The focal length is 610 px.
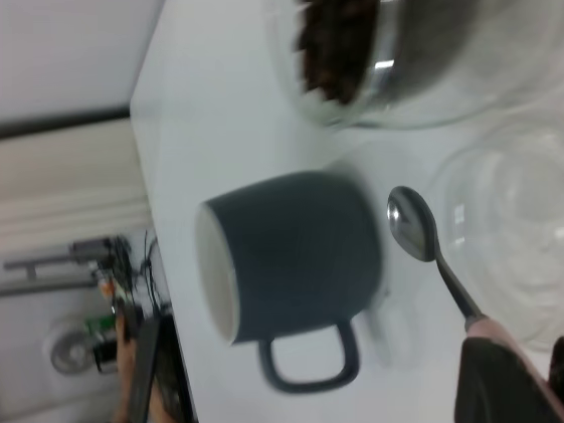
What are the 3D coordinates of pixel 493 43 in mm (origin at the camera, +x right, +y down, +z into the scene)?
(81, -64, 237)

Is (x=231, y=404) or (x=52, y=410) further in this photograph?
(x=52, y=410)

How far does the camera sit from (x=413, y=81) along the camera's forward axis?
0.226m

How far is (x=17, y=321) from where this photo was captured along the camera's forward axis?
264.8cm

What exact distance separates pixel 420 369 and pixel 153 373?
3.565 ft

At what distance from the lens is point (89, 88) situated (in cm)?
87.2

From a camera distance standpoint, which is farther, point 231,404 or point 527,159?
point 231,404

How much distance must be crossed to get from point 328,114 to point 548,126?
0.262 ft

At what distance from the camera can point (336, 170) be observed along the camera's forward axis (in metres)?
0.370

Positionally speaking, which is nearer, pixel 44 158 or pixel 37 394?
pixel 44 158

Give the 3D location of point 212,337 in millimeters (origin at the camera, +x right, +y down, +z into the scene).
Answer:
(-83, 150, 731)

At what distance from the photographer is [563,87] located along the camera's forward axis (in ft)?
0.707

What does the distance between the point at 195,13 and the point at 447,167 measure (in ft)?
1.234

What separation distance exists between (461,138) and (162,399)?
55.60 inches

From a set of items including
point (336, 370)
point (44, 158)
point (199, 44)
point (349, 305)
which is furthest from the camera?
point (44, 158)

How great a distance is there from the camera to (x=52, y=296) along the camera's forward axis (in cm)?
267.1

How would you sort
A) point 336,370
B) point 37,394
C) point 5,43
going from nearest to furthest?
point 336,370 → point 5,43 → point 37,394

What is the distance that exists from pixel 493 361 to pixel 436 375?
21.2 centimetres

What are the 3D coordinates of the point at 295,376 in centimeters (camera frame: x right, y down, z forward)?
(1.1, 13.5, 50.1)

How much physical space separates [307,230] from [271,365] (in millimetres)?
77

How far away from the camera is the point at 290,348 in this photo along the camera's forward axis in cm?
49.9

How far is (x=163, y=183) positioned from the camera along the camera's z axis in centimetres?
83.3

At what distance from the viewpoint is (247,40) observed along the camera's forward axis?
18.43 inches
